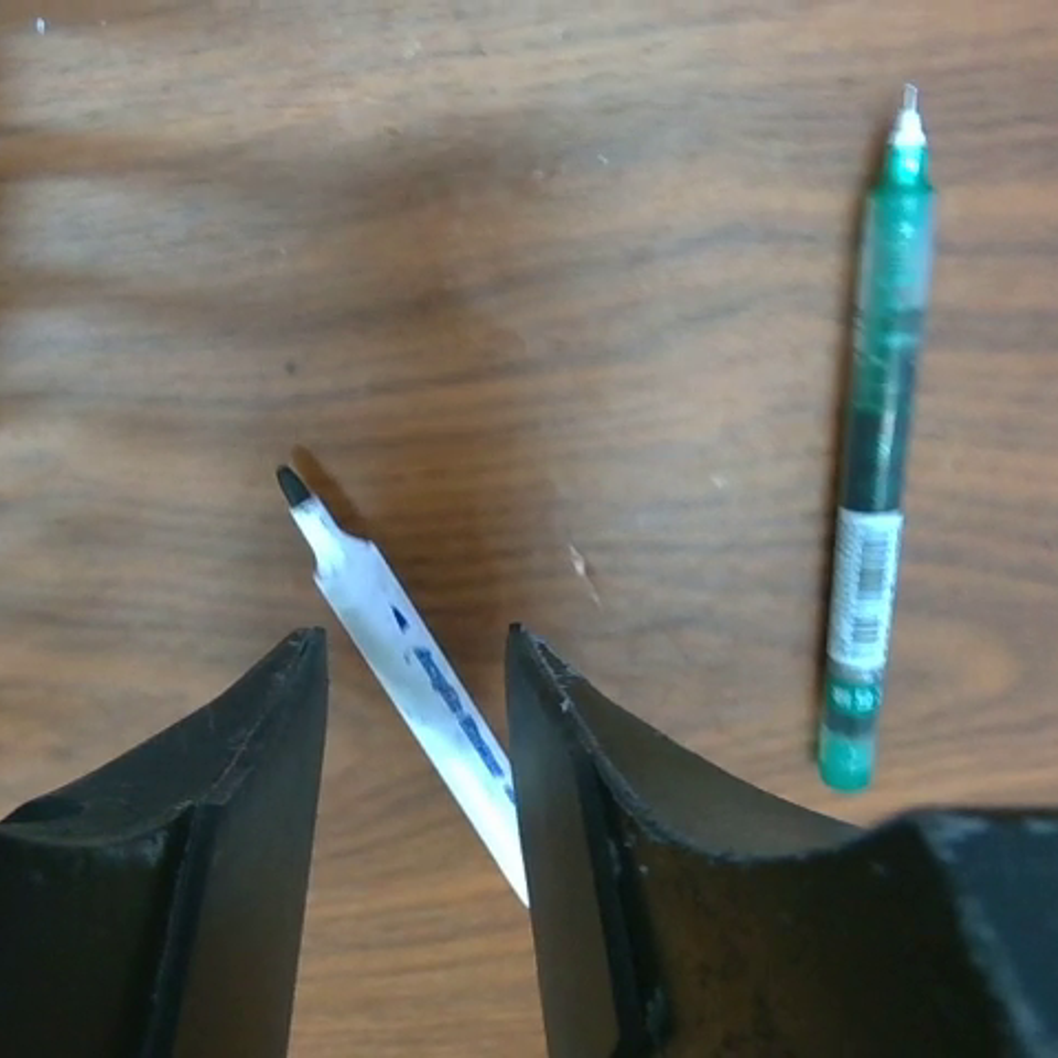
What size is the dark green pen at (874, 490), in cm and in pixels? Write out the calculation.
Physical size ≈ 12.3 cm
Edge pixels: (847, 790), (912, 86)
Size in the image = √((912 - 847)² + (790 - 86)²) = 707 px
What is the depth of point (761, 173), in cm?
13.4
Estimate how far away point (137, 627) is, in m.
0.167
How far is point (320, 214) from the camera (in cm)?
13.8
